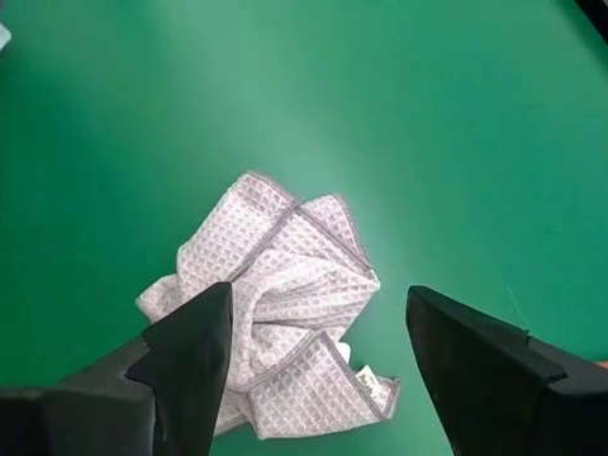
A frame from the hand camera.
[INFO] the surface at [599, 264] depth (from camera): 34.4 cm
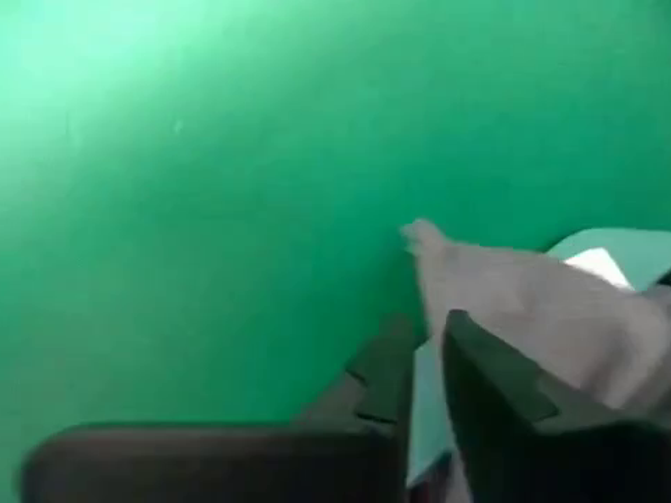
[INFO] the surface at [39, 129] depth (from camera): 16.2 cm
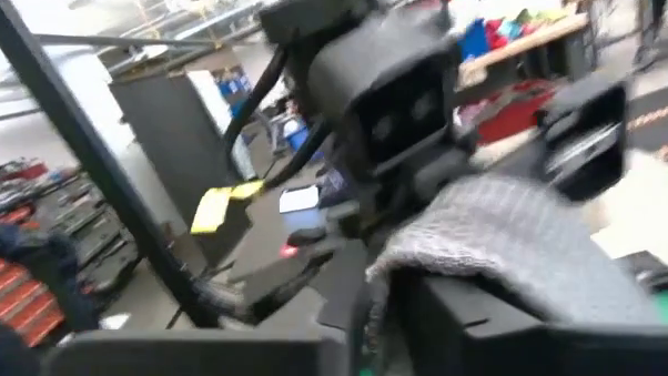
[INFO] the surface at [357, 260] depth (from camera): 9.1 cm
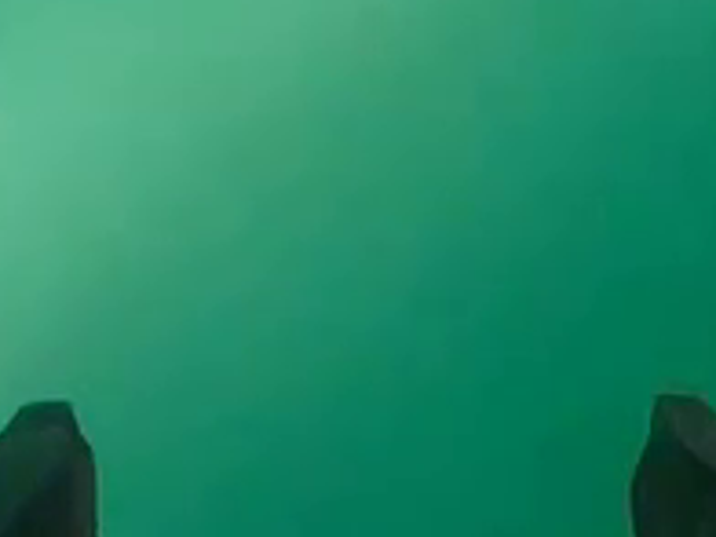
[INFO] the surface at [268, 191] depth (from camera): 35.6 cm
